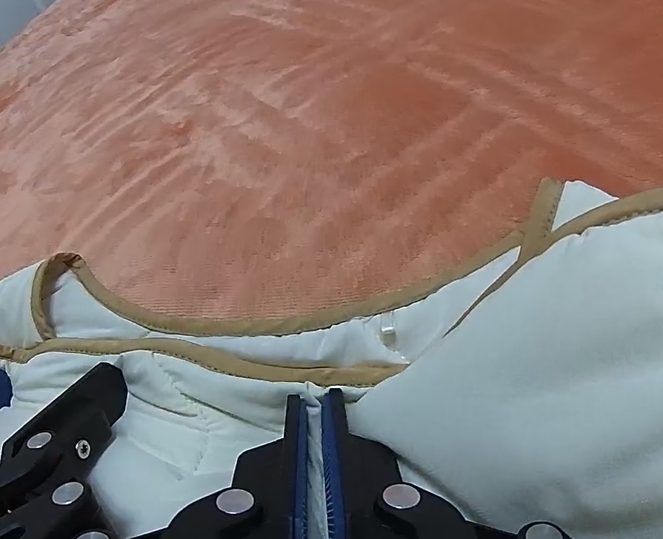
**Question:** Find the distance between point (333, 412) and the camera. Report lengths in centimetres. Digits only.
**Answer:** 9.4

**Question:** Find the distance between point (504, 255) and the camera. Report lengths in centimetres. Digits only.
**Answer:** 10.8

**Question:** Find the distance between point (41, 360) and the camera. Report lengths in centimetres. Digits only.
**Answer:** 11.8

**Question:** Find the distance between point (152, 233) and the camera. Report lengths in centimetres. Digits only.
**Answer:** 15.9

**Question:** Find the distance between point (438, 219) and the camera. Report lengths in centimetres. Digits only.
**Answer:** 13.3

**Question:** Find the distance between point (315, 225) and the camera. Report lengths in centimetres. Digits only.
**Answer:** 14.2

